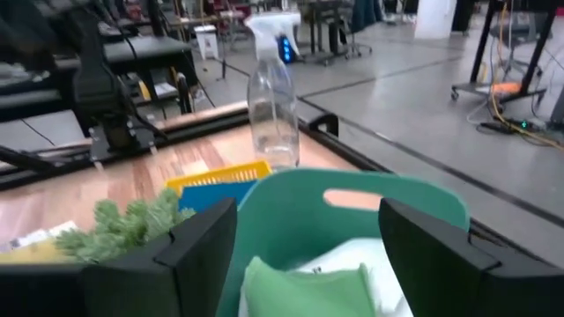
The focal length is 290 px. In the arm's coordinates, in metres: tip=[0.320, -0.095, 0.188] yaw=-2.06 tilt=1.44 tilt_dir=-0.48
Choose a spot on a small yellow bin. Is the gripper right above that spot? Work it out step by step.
Small yellow bin: at (253, 171)
Going straight down, the gripper lands: below the image
Error right in the image ≈ -0.069 m
Error up in the image ≈ 0.289 m
Image right, in the arm's axes = (cos(yaw), sin(yaw)) = (cos(-2.06), sin(-2.06)) = (-0.470, -0.883)
Image up, in the arm's axes = (-sin(yaw), cos(yaw)) = (0.883, -0.470)
Move = error right × image right + error up × image up = -0.069 × (-0.470, -0.883) + 0.289 × (0.883, -0.470) = (0.288, -0.075) m
New position = tip + move = (0.320, -0.095) + (0.288, -0.075) = (0.608, -0.170) m
Distance to move = √(0.288² + (-0.075)²) = 0.298 m
Lined up (within 0.02 m)? 0.298 ≥ 0.02, so no
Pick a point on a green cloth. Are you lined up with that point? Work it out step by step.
Green cloth: at (285, 294)
Going straight down, the gripper lands: below the image
Error right in the image ≈ -0.020 m
Error up in the image ≈ 0.057 m
Image right, in the arm's axes = (cos(yaw), sin(yaw)) = (cos(-2.06), sin(-2.06)) = (-0.470, -0.883)
Image up, in the arm's axes = (-sin(yaw), cos(yaw)) = (0.883, -0.470)
Move = error right × image right + error up × image up = -0.020 × (-0.470, -0.883) + 0.057 × (0.883, -0.470) = (0.060, -0.009) m
New position = tip + move = (0.320, -0.095) + (0.060, -0.009) = (0.380, -0.104) m
Distance to move = √(0.060² + (-0.009)²) = 0.061 m
Lined up (within 0.02 m)? 0.061 ≥ 0.02, so no
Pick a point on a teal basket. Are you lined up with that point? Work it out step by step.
Teal basket: at (293, 227)
Going straight down, the gripper lands: below the image
Error right in the image ≈ -0.012 m
Error up in the image ≈ 0.150 m
Image right, in the arm's axes = (cos(yaw), sin(yaw)) = (cos(-2.06), sin(-2.06)) = (-0.470, -0.883)
Image up, in the arm's axes = (-sin(yaw), cos(yaw)) = (0.883, -0.470)
Move = error right × image right + error up × image up = -0.012 × (-0.470, -0.883) + 0.150 × (0.883, -0.470) = (0.138, -0.060) m
New position = tip + move = (0.320, -0.095) + (0.138, -0.060) = (0.458, -0.155) m
Distance to move = √(0.138² + (-0.060)²) = 0.150 m
Lined up (within 0.02 m)? 0.150 ≥ 0.02, so no
